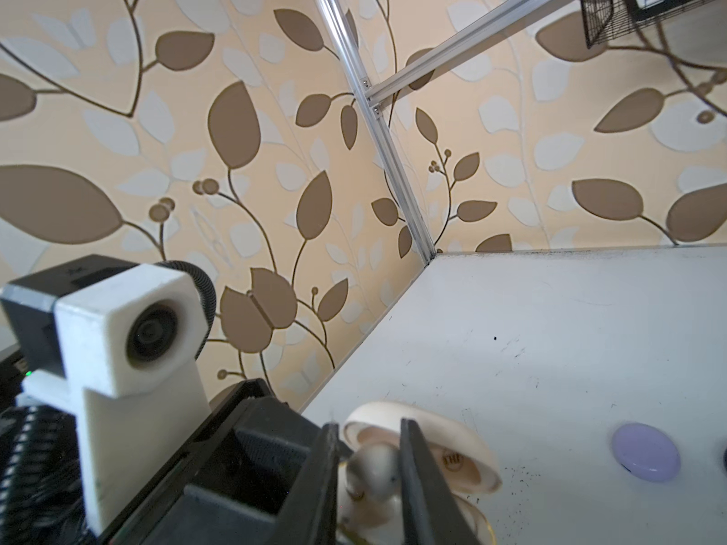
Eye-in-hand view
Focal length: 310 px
the spot at (79, 144) observed depth: 435 mm
Euclidean the spot at (64, 164)–the spot at (239, 353): 370 mm
sensor-to-spot at (623, 501) distance: 283 mm
